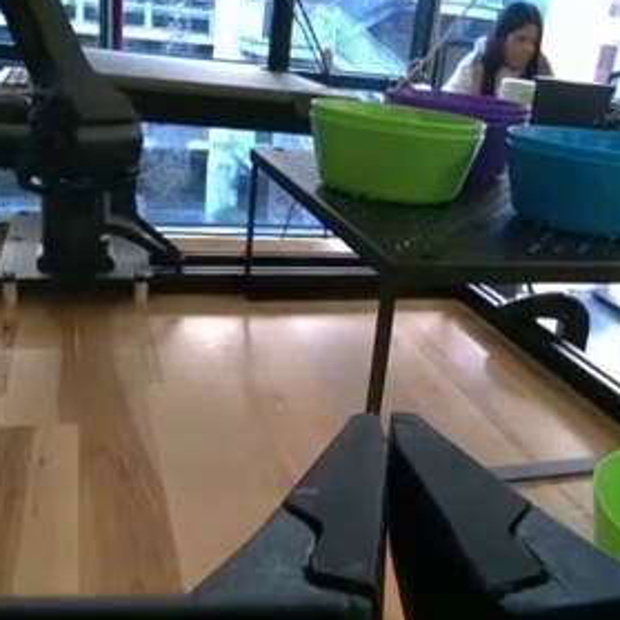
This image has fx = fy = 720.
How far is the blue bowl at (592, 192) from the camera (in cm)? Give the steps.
Real size ≈ 5.6 cm
Edge pixels: (604, 143), (604, 236)
Apparent size = 236 - 143 = 93 px
Depth = focal length · real size / apparent size = 720 · 5.6 / 93 = 43.4 cm
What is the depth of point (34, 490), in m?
0.376
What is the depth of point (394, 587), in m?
0.333
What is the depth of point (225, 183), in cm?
324.1
